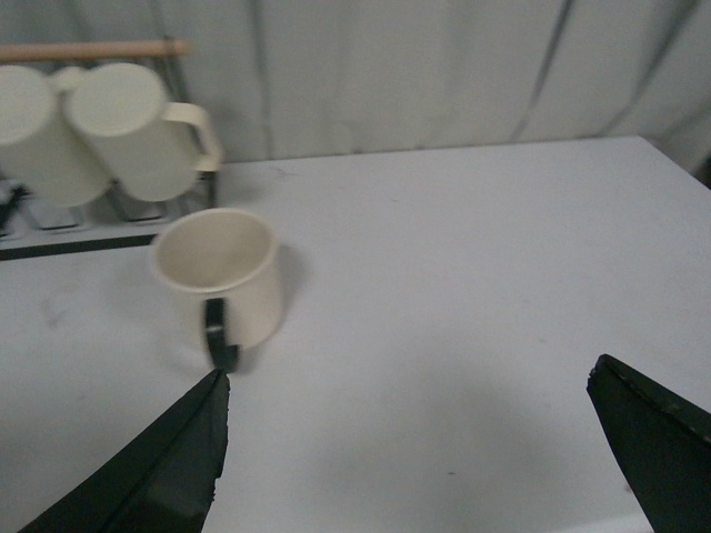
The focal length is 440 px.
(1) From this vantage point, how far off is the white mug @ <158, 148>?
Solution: The image puts the white mug @ <158, 148> at a depth of 36.6 centimetres.
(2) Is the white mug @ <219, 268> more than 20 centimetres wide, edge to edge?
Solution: No
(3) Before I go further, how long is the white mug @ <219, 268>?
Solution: Taking its longest dimension, the white mug @ <219, 268> measures about 11.7 centimetres.
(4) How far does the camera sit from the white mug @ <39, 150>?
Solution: Along the camera's viewing axis, the white mug @ <39, 150> is 33.8 centimetres out.
